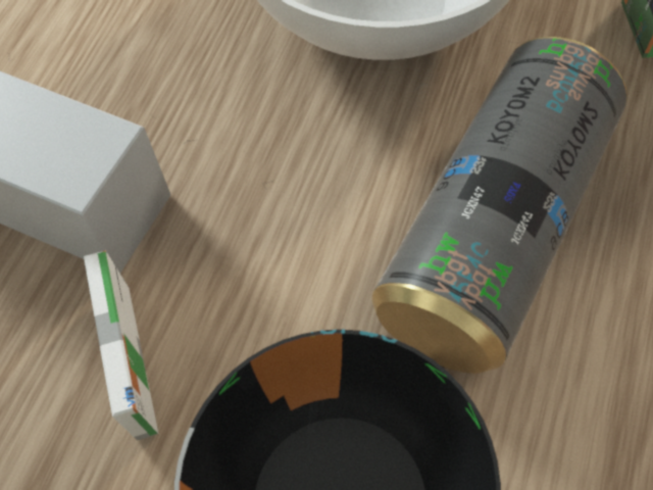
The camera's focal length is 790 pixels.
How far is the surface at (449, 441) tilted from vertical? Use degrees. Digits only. 30
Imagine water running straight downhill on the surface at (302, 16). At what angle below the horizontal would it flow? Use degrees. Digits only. 86
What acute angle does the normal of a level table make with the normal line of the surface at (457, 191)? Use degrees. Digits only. 34
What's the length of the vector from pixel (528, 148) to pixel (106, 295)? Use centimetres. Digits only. 16.1
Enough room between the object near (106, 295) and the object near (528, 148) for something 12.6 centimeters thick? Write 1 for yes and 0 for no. 0
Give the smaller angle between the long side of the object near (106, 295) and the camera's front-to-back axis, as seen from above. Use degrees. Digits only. 13
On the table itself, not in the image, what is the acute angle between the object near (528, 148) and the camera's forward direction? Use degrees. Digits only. 33
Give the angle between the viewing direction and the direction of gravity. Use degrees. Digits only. 27
